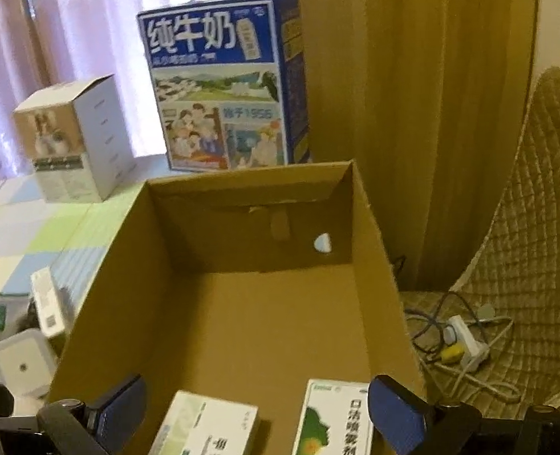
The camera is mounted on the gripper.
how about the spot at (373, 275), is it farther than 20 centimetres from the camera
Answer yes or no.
Yes

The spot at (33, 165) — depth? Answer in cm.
Roughly 62 centimetres.

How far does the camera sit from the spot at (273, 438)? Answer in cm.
31 centimetres or so.

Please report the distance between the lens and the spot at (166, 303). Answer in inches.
The depth is 17 inches.

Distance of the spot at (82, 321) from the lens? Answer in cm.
Roughly 27 centimetres from the viewpoint.

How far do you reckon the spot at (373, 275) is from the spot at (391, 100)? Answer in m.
They're about 0.50 metres apart.

